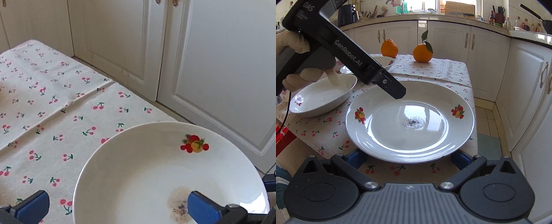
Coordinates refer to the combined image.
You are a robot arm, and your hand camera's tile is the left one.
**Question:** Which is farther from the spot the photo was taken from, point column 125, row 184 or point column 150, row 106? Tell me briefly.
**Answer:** Looks like point column 150, row 106.

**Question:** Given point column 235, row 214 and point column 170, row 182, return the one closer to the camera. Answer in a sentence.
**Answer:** Point column 235, row 214 is nearer.

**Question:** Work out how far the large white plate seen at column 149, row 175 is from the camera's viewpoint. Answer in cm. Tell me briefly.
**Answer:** Approximately 20.9 centimeters.

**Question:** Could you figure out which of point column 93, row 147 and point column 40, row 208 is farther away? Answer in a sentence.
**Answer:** Point column 93, row 147 sits farther back.

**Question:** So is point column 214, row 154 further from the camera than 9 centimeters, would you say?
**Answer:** Yes.

